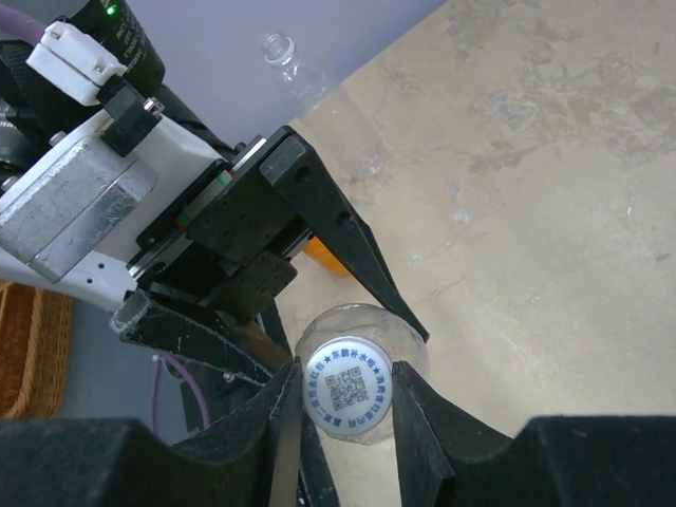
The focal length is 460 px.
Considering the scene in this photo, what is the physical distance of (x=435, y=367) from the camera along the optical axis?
0.45 m

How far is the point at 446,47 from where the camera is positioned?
24.54 inches

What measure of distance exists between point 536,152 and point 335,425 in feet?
1.45

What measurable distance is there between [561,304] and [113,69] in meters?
0.40

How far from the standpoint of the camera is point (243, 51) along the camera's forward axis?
653 mm

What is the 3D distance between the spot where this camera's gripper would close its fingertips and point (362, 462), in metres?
0.34

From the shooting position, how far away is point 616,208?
16.62 inches

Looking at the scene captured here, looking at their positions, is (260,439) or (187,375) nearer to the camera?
(260,439)

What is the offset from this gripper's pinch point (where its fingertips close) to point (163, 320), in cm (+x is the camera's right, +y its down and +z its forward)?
(-7.4, -1.0, 4.3)

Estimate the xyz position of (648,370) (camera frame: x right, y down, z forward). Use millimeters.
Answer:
(251, 95, 358)

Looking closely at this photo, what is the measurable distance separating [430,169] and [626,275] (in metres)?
0.24

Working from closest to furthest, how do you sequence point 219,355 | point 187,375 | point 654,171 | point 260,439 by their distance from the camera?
1. point 260,439
2. point 219,355
3. point 654,171
4. point 187,375

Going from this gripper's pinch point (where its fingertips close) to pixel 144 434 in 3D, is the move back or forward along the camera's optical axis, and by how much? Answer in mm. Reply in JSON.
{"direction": "back", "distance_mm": 109}

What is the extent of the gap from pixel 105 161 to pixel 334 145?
16.83 inches

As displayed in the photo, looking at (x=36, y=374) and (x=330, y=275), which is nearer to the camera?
(x=330, y=275)

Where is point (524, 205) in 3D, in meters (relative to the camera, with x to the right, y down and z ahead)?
(0.195, -0.050, 0.471)

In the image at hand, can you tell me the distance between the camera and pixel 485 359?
427mm

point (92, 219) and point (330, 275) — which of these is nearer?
point (92, 219)

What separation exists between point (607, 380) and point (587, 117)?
0.27 meters

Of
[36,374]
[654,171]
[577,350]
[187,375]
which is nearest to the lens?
[577,350]

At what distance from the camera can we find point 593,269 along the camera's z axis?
0.41m

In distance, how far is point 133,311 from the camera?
0.596ft

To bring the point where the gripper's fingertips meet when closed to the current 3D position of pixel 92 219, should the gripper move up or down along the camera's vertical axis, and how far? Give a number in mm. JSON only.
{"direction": "up", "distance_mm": 48}

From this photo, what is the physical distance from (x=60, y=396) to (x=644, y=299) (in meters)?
0.78

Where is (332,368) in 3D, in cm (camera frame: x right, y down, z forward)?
(-0.2, 3.5, 14.0)

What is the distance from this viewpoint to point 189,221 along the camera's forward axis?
186mm

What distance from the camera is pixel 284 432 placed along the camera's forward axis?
8.4 cm
